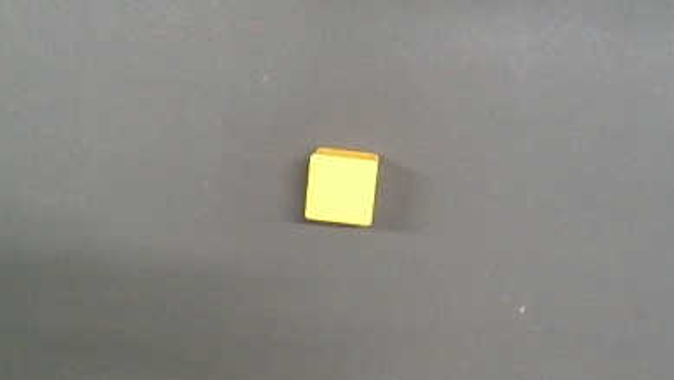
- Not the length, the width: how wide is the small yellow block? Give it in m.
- 0.049 meters.
